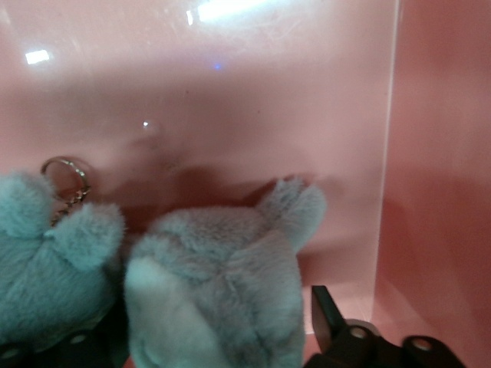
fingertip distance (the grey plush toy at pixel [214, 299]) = 2.4 in
